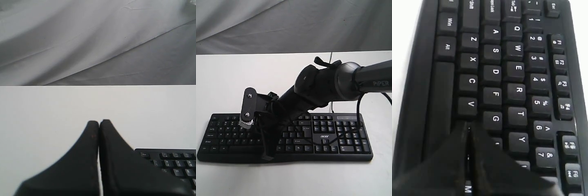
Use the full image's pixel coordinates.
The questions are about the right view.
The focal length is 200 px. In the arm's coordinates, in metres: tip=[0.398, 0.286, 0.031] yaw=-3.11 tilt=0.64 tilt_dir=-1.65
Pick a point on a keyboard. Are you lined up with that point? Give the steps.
Keyboard: at (495, 53)
Where the gripper would land if lowered vertically: (464, 146)
Error right in the image: about 0.024 m
Error up in the image: about 0.075 m
Image right, in the arm's axes = (cos(yaw), sin(yaw)) = (cos(-3.11), sin(-3.11)) = (-1.000, -0.032)
Image up, in the arm's axes = (-sin(yaw), cos(yaw)) = (0.032, -1.000)
Move = error right * image right + error up * image up = 0.024 * (-1.000, -0.032) + 0.075 * (0.032, -1.000) = (-0.022, -0.076) m
Target = tip + move = (0.398, 0.286) + (-0.022, -0.076) = (0.376, 0.210) m
Length of the move = sqrt((-0.022)^2 + (-0.076)^2) = 0.079 m
Lined up (within 0.02 m)? 0.079 >= 0.02, so no
